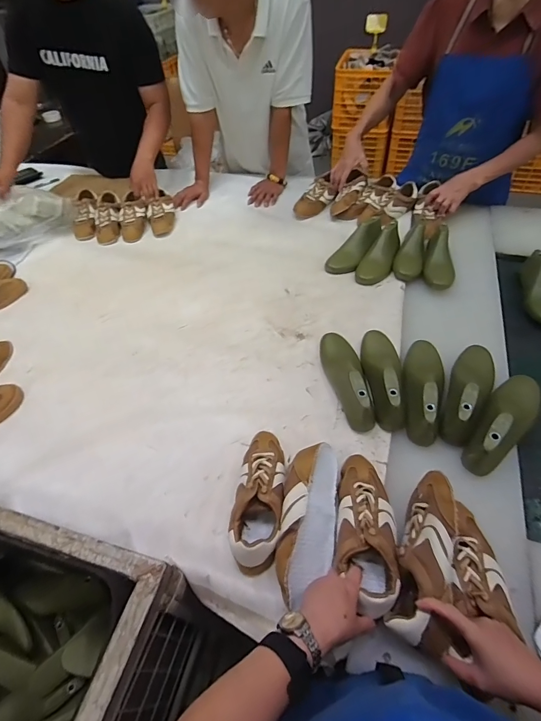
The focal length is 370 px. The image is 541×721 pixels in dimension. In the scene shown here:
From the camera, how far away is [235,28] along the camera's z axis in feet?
3.650

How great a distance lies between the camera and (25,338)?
982 mm

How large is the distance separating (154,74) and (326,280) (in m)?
1.012

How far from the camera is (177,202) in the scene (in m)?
1.374

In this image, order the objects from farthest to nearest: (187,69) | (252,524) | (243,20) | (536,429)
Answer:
1. (187,69)
2. (243,20)
3. (536,429)
4. (252,524)

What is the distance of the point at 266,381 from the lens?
2.688 ft

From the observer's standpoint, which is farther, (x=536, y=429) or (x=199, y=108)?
(x=199, y=108)

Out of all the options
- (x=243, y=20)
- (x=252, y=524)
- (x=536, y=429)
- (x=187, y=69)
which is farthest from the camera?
(x=187, y=69)

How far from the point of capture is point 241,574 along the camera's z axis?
1.915ft

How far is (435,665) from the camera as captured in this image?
0.473m

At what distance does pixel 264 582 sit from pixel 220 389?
14.93 inches

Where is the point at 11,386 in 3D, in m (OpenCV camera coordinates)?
(-0.582, 0.058, 0.835)

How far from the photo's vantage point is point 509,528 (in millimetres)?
611

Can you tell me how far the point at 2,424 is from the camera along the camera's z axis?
2.629ft

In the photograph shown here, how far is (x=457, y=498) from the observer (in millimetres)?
653

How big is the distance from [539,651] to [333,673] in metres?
0.280

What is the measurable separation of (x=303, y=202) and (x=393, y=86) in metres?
0.461

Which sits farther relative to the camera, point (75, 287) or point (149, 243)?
point (149, 243)

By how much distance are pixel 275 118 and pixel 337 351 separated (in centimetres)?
94.4

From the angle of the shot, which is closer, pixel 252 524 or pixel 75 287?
pixel 252 524

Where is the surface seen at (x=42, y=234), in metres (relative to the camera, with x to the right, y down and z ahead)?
(-0.789, -0.434, 1.281)

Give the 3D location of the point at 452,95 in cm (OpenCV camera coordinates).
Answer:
(52.6, -76.8, 107.4)

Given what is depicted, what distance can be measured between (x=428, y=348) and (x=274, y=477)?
0.443m
